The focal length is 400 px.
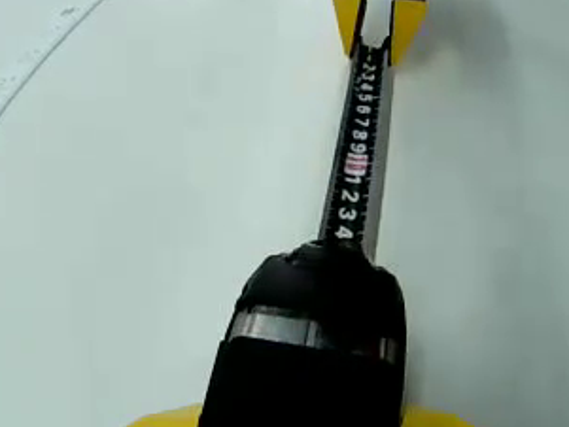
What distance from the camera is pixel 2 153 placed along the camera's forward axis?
0.26 metres

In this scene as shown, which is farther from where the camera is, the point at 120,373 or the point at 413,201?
the point at 413,201

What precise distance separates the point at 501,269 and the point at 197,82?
0.751 ft

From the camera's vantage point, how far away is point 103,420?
0.15 m

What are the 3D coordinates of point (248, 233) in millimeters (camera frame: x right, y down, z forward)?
(-18, 10, 200)

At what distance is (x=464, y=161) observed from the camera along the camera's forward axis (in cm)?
21.2

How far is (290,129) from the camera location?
0.774 feet

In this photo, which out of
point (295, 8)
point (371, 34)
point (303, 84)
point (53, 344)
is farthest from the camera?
point (295, 8)

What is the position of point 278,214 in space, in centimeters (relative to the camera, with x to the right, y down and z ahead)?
(-0.3, 0.1, 20.5)

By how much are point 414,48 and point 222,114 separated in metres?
0.15

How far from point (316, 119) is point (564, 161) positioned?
0.527 ft

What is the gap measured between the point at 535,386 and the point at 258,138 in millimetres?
199

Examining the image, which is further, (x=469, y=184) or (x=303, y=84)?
(x=303, y=84)

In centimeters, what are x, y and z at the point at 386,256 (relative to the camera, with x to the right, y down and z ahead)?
(4.8, 2.0, 18.6)

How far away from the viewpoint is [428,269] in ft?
0.59

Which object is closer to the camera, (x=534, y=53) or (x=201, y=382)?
(x=201, y=382)

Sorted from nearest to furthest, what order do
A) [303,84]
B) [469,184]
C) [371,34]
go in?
[469,184] < [303,84] < [371,34]

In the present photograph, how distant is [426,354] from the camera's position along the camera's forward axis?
159 millimetres

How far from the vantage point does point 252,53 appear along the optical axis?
284 mm

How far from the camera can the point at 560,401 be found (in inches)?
5.35

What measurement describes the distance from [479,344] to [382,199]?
88mm

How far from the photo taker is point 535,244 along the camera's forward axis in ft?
0.59

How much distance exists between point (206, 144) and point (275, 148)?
0.04 m
